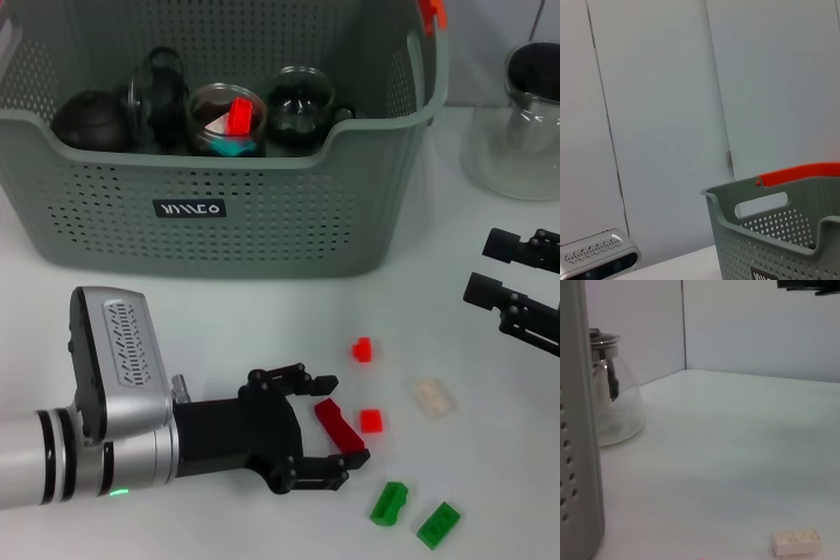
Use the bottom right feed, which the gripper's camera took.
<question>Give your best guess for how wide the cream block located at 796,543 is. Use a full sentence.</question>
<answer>The real width of the cream block located at 796,543 is roughly 17 mm.</answer>
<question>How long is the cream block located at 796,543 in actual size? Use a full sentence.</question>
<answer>The physical length of the cream block located at 796,543 comes to roughly 34 mm.</answer>
